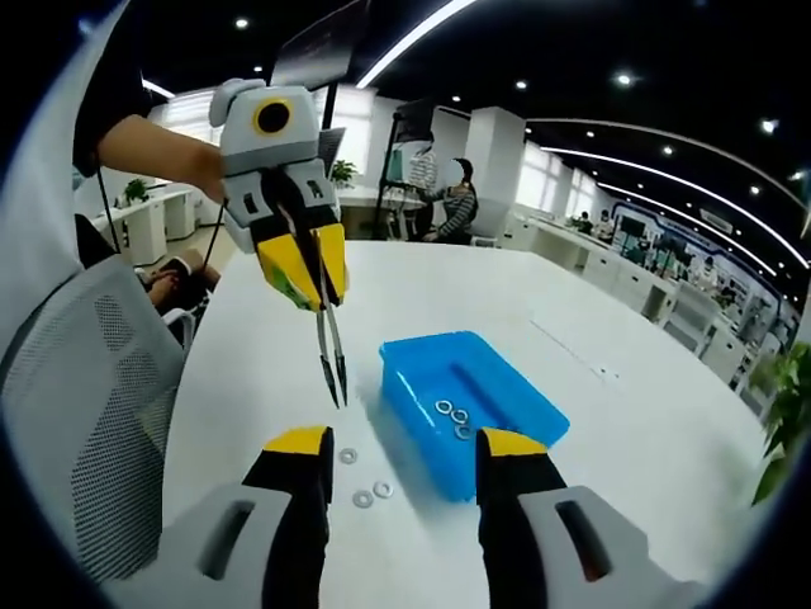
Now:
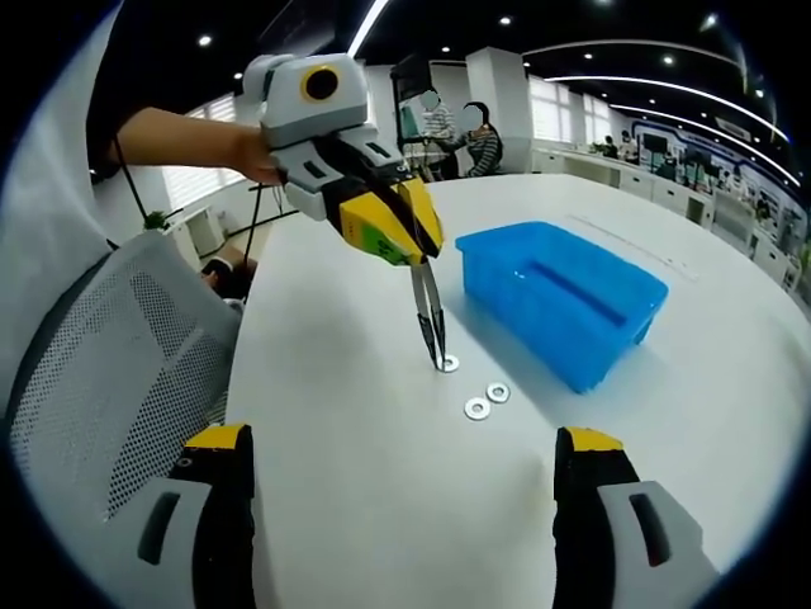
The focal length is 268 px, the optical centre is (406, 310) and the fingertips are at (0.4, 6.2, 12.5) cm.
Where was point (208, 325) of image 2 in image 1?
[149, 344]
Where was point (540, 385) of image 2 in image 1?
[421, 488]
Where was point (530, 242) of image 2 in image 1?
[453, 351]
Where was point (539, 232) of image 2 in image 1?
[464, 342]
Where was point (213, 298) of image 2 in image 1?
[157, 319]
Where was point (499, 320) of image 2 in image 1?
[402, 423]
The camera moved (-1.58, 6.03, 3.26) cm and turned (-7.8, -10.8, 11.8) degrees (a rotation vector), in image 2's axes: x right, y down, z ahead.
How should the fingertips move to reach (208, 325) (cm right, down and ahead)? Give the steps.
Same point in image 1: (149, 344)
Lens distortion: too large to triangulate
Depth ~ 23.7 cm
Right of the camera ~ -21.9 cm
Down from the camera ~ 1.7 cm
From the fingertips = (right, down, depth) - fingertips = (-21.9, 1.7, 23.7) - (0.4, 6.2, 12.5) = (-22.3, -4.5, 11.2) cm
Between the fingers? no
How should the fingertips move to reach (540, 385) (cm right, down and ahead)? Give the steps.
Same point in image 1: (421, 488)
Lens distortion: too large to triangulate
Depth ~ 15.8 cm
Right of the camera ~ 8.9 cm
Down from the camera ~ 5.0 cm
From the fingertips = (right, down, depth) - fingertips = (8.9, 5.0, 15.8) - (0.4, 6.2, 12.5) = (8.5, -1.2, 3.3) cm
Between the fingers? no
